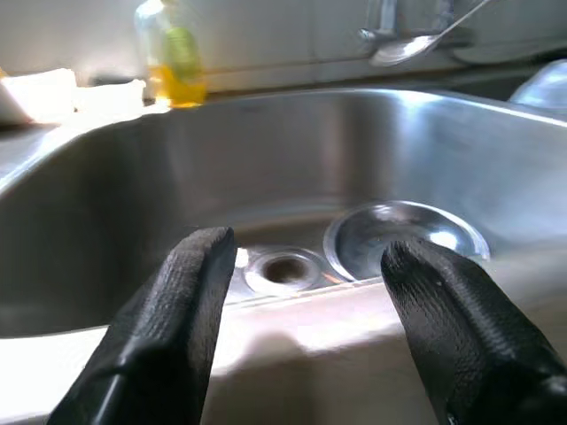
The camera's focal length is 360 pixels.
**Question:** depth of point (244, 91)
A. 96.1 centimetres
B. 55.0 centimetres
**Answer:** B

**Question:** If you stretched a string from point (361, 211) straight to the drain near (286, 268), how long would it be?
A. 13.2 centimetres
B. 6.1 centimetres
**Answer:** A

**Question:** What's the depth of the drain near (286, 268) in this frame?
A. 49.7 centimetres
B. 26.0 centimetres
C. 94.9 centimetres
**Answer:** A

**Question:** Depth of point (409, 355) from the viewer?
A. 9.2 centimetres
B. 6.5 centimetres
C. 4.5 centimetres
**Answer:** A

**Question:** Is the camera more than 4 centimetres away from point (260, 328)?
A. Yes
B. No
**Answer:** A

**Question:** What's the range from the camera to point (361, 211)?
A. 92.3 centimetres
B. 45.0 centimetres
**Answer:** B

